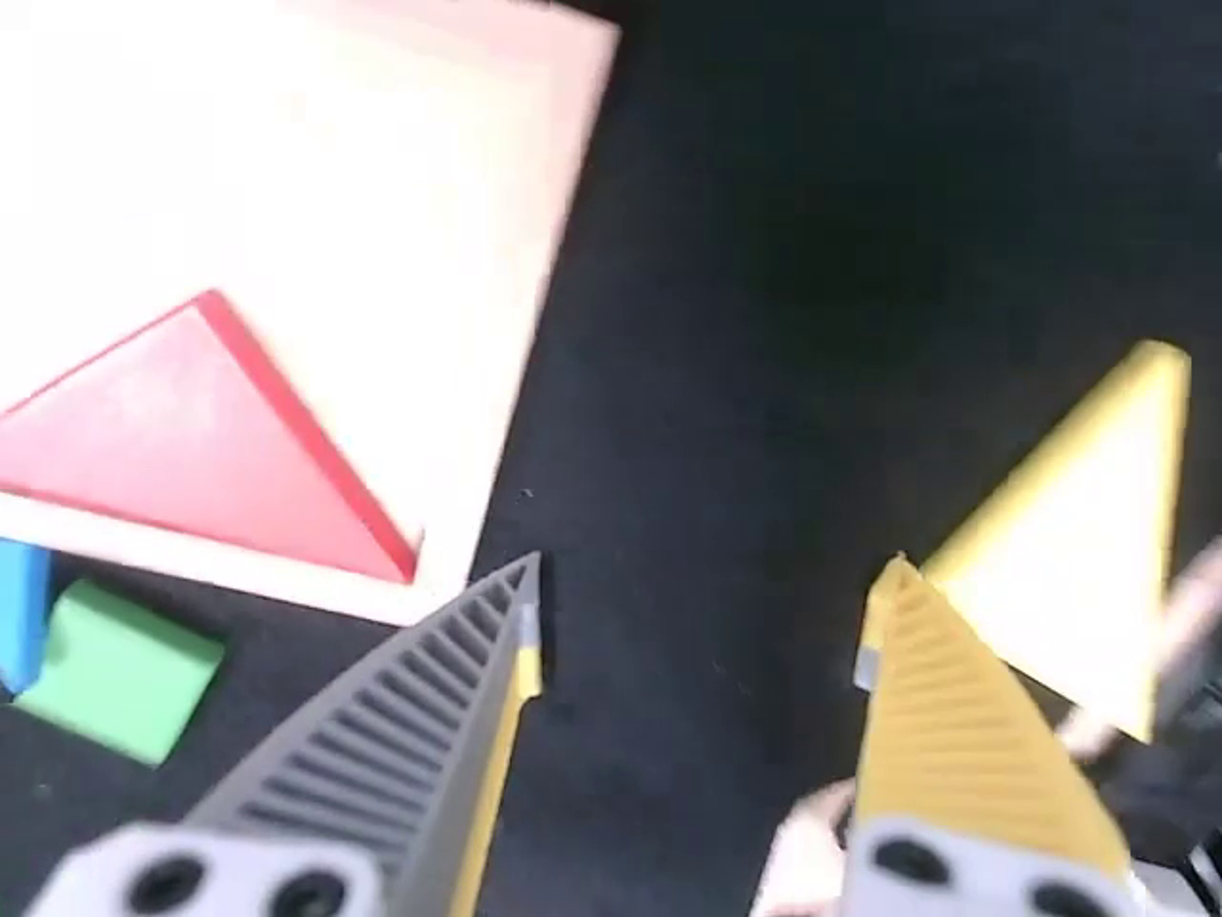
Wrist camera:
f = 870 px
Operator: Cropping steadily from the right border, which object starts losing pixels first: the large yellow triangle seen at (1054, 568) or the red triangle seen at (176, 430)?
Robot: the large yellow triangle
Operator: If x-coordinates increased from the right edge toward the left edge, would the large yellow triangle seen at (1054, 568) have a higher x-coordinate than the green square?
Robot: no
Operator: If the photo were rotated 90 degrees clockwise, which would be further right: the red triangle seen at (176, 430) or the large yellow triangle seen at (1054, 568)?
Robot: the red triangle
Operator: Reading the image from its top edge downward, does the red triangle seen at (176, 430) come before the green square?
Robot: yes
